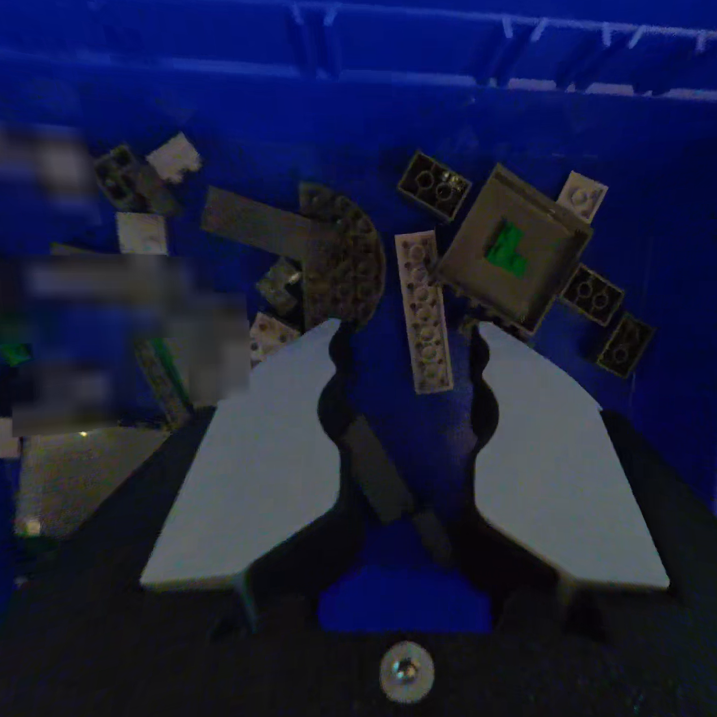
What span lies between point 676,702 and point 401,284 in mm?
151

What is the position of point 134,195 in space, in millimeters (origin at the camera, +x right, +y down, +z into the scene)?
(-76, -57, 171)

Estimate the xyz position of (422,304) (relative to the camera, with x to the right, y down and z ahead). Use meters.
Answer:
(0.028, -0.022, 0.181)

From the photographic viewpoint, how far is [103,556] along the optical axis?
0.069 m

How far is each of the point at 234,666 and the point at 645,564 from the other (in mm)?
55

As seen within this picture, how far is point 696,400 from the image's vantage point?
15.4 cm

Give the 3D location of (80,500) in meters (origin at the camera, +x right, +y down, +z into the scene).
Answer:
(-0.105, 0.055, 0.193)

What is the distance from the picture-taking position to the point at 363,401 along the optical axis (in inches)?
7.61

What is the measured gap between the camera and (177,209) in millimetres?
177

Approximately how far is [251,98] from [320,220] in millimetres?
46

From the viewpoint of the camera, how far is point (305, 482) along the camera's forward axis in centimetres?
7.7

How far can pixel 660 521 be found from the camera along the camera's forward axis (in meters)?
0.065

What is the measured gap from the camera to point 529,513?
0.224 ft

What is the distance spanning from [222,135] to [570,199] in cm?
13.4

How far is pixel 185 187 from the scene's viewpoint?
0.180 metres

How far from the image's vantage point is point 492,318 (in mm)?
182
